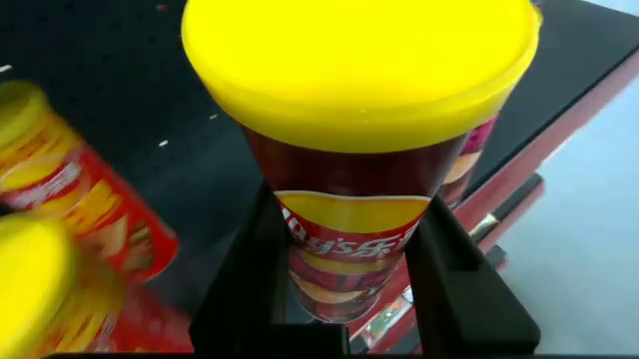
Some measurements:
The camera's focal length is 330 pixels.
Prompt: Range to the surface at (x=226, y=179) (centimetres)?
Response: approximately 41.0 centimetres

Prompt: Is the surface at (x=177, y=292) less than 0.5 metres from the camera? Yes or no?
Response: yes

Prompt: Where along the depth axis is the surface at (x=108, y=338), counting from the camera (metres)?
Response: approximately 0.149 metres

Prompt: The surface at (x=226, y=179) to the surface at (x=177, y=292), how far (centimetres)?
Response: approximately 14.6 centimetres

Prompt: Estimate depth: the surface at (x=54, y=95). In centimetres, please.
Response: approximately 31.2 centimetres

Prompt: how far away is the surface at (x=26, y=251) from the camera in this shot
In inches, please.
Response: approximately 4.7 inches

